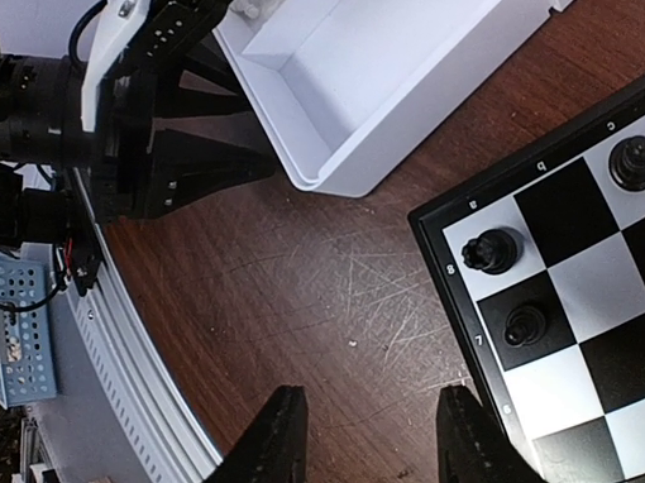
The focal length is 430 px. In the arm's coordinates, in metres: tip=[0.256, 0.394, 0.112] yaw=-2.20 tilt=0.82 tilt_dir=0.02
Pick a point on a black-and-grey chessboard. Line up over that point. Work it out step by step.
Black-and-grey chessboard: at (638, 391)
Going straight down, the gripper lands at: (482, 348)
Error right in the image ≈ 0.062 m
Error up in the image ≈ -0.018 m
Image right, in the arm's axes = (cos(yaw), sin(yaw)) = (cos(-2.20), sin(-2.20)) = (-0.589, -0.808)
Image up, in the arm's axes = (-sin(yaw), cos(yaw)) = (0.808, -0.589)
Move = error right × image right + error up × image up = 0.062 × (-0.589, -0.808) + (-0.018) × (0.808, -0.589) = (-0.051, -0.039) m
New position = tip + move = (0.256, 0.394) + (-0.051, -0.039) = (0.205, 0.355) m
Distance to move = √((-0.051)² + (-0.039)²) = 0.064 m
Lined up already (within 0.02 m)? 0.064 ≥ 0.02, so no
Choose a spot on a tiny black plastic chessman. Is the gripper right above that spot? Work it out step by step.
Tiny black plastic chessman: at (634, 163)
Going straight down, the gripper lands at: (482, 348)
Error right in the image ≈ 0.064 m
Error up in the image ≈ 0.065 m
Image right, in the arm's axes = (cos(yaw), sin(yaw)) = (cos(-2.20), sin(-2.20)) = (-0.589, -0.808)
Image up, in the arm's axes = (-sin(yaw), cos(yaw)) = (0.808, -0.589)
Move = error right × image right + error up × image up = 0.064 × (-0.589, -0.808) + 0.065 × (0.808, -0.589) = (0.015, -0.090) m
New position = tip + move = (0.256, 0.394) + (0.015, -0.090) = (0.271, 0.304) m
Distance to move = √(0.015² + (-0.090)²) = 0.091 m
Lined up (within 0.02 m)? 0.091 ≥ 0.02, so no
